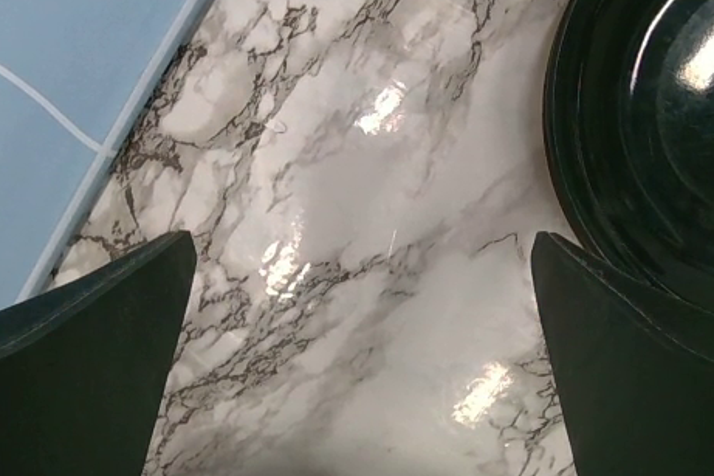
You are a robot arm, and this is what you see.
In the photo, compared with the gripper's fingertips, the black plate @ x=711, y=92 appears higher.
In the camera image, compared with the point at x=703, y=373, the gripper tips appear higher.
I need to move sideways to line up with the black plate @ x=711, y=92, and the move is 10.9 cm to the right.
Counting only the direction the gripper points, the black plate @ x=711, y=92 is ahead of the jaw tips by 5.9 cm.
